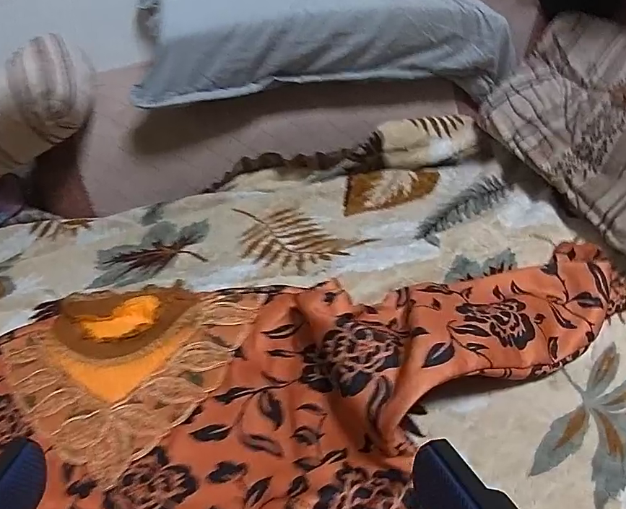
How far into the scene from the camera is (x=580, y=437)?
0.28 metres

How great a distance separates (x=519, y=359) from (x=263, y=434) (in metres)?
0.21

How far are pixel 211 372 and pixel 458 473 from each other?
0.30m

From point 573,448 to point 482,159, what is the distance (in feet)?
1.65

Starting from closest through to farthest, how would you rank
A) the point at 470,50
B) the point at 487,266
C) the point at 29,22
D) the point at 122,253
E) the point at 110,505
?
the point at 110,505 → the point at 487,266 → the point at 122,253 → the point at 470,50 → the point at 29,22

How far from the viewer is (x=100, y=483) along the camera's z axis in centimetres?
27.6

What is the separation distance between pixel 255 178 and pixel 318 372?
36.8 cm

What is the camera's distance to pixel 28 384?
0.36 m

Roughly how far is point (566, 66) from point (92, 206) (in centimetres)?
81.3

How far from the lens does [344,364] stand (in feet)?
1.05

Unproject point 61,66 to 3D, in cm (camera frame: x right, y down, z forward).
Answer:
(-33.6, -27.9, 51.6)

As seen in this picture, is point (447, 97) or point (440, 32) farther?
point (447, 97)

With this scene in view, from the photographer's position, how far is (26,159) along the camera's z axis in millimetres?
546

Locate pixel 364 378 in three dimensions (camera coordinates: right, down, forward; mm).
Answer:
(38, 86, 306)

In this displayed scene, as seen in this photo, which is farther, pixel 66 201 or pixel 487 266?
pixel 66 201

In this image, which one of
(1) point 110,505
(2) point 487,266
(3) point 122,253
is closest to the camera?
(1) point 110,505

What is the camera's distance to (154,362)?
1.245ft

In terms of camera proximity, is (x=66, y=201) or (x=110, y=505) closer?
(x=110, y=505)

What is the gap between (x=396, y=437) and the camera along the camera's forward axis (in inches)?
11.32

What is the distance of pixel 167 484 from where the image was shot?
27.8 cm

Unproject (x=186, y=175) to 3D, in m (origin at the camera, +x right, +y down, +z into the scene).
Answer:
(-0.190, -0.124, 0.660)

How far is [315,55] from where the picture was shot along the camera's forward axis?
1.941ft

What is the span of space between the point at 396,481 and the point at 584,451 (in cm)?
15.8
